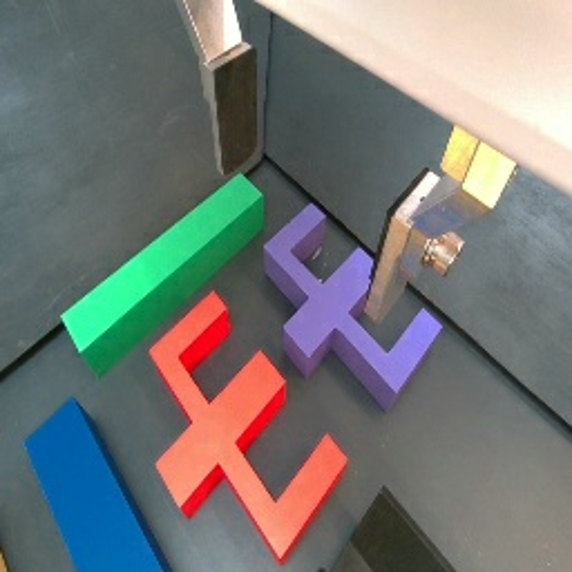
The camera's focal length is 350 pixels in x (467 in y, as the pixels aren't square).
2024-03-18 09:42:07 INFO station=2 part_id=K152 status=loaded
Report the depth difference of pixel (456, 278) with respect to pixel (445, 262). Spell it out.
two hundred three millimetres
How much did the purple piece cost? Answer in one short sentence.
I can't tell the price of the purple piece from a photo.
What's the spatial distance between pixel (188, 553) and the bar near (164, 271)? Spell it out.
one hundred seventy-two millimetres
Would the bar near (164, 271) be more than 730 millimetres from the camera in this shot? (yes/no)
no
Of pixel (45, 233) and pixel (188, 553), which lies nearer to the camera?
pixel (188, 553)
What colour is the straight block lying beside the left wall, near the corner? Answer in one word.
Green
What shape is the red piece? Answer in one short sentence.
It is an angular shape with a bar crossing its middle and a bent hook at each end.
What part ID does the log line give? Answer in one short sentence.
The part ID is K152.
